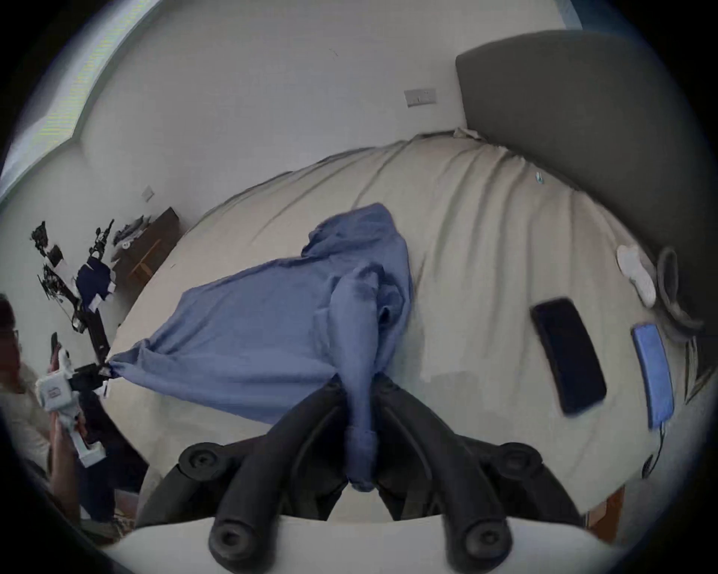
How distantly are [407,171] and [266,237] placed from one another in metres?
0.492

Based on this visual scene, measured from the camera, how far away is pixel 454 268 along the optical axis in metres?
0.302

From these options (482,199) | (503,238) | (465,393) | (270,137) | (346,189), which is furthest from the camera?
(270,137)

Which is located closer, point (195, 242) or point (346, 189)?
point (346, 189)

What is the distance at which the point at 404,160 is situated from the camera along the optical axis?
725mm

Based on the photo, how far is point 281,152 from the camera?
1103 mm

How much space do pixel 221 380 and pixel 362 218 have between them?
0.393m

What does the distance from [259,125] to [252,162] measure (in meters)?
0.255

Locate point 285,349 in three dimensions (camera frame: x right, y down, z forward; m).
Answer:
(-0.099, 0.084, 0.269)

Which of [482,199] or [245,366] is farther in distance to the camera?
[482,199]

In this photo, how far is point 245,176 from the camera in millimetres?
1194

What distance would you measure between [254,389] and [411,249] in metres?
0.324

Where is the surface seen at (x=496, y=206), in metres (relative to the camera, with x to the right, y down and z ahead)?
(0.292, -0.172, 0.371)

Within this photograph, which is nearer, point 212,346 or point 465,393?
point 465,393

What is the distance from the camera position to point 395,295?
27.2 cm

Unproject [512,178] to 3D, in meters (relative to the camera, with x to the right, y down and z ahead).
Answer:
(0.425, -0.300, 0.436)

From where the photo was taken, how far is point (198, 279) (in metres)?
0.563

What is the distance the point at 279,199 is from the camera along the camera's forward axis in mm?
797

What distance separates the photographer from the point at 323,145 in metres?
1.087

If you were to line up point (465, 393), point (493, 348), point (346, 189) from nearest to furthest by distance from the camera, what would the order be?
1. point (465, 393)
2. point (493, 348)
3. point (346, 189)

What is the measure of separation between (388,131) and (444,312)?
47.91 inches

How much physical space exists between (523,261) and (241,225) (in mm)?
886

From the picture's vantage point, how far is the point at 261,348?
0.929 feet
